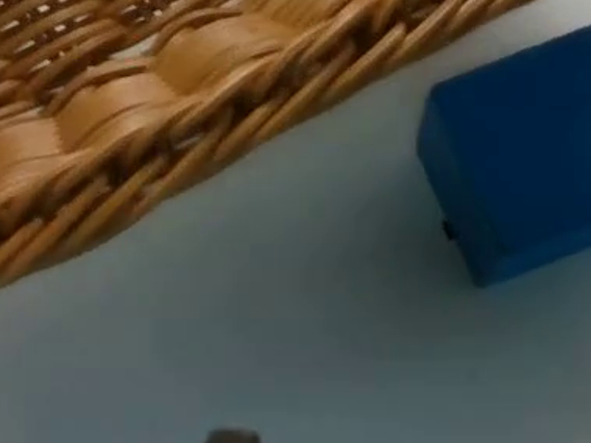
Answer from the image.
(1) What is the true 3D distance from pixel (30,365) to pixel (74,333)?
Solution: 0.016 m
(2) How far does the camera sit from pixel (470,217)?
Solution: 0.261 m
(3) In this image, which is closer: pixel (122,206) or pixel (74,333)?
Solution: Pixel (122,206)
(4) Are the camera and pixel (409,412) separated by more than 0.5 m? Return a boolean.
Solution: False
(5) What's the depth of pixel (30,365) in this frame?
Solution: 0.290 m
(6) Estimate the distance that separates pixel (446,262) and pixel (317,290).
Solution: 0.041 m
(7) Can you tell how far pixel (317,290) is from the camera?
Solution: 0.291 m
(8) Estimate depth: pixel (446,262).
Solution: 0.291 m
